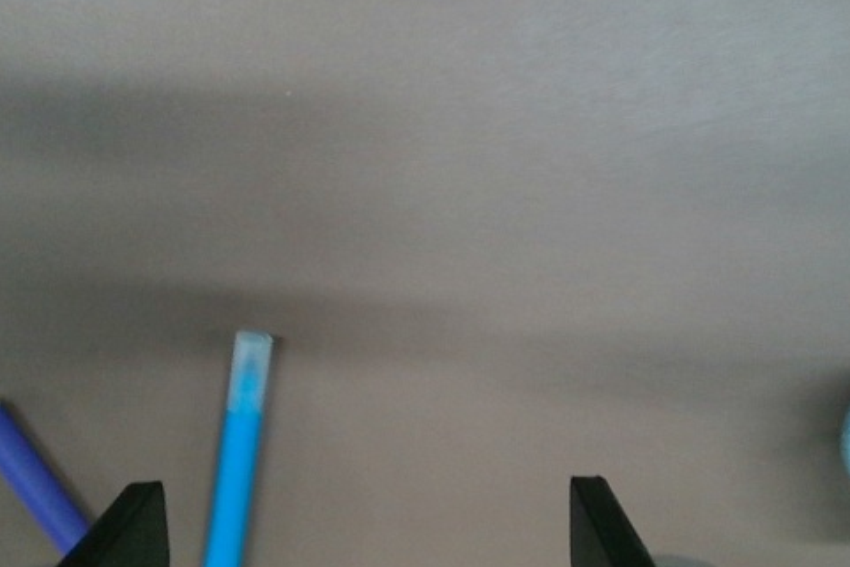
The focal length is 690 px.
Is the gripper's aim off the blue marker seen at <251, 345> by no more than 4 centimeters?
No
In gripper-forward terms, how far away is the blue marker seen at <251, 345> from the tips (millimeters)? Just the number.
138
